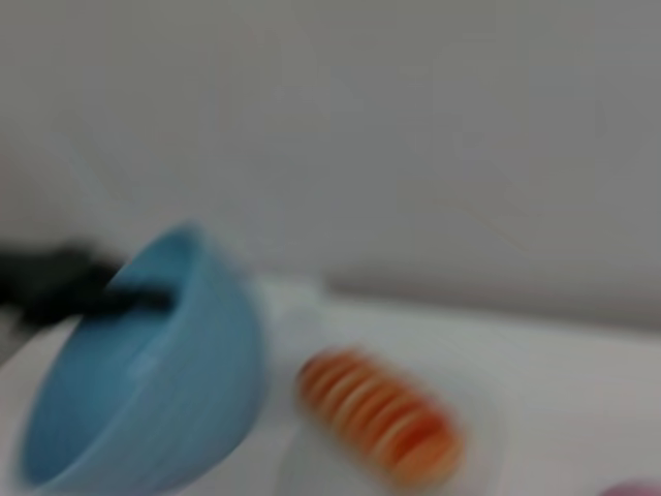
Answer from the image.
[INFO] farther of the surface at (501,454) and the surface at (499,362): the surface at (499,362)
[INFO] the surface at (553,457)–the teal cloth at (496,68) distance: no teal cloth in this image
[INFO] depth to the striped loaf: 385mm
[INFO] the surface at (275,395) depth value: 506mm
